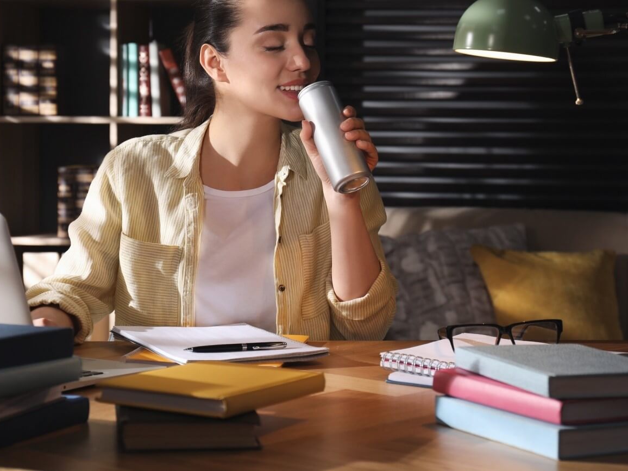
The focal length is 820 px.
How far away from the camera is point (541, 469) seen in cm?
71

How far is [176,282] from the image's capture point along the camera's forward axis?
5.43ft

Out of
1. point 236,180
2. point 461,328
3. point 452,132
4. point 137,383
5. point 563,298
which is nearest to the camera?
point 137,383

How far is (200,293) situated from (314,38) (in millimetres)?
567

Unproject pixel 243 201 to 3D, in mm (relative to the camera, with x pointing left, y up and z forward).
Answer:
(151, 73, 1761)

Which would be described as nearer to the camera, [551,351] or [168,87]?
[551,351]

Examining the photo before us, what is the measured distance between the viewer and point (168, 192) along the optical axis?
170 centimetres

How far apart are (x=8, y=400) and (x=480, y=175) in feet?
8.86

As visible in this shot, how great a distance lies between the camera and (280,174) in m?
1.76

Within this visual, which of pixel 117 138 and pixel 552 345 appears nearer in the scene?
pixel 552 345

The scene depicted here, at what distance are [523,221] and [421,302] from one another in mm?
557

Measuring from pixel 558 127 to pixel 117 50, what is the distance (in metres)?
1.71

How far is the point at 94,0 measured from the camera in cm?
317

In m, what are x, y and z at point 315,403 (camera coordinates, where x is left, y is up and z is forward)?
(0.00, -0.19, 0.95)

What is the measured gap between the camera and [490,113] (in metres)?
3.24

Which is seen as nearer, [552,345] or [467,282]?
[552,345]

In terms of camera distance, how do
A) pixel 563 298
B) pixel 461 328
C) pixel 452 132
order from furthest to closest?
pixel 452 132 > pixel 563 298 > pixel 461 328

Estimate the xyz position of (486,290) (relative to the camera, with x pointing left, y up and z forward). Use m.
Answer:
(-0.58, -0.18, 2.77)

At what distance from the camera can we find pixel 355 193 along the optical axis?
5.02 feet

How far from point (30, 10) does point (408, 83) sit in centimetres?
155

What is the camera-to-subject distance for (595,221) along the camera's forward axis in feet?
9.57

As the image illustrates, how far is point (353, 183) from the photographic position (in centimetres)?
118

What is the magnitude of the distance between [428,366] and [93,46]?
2702 millimetres
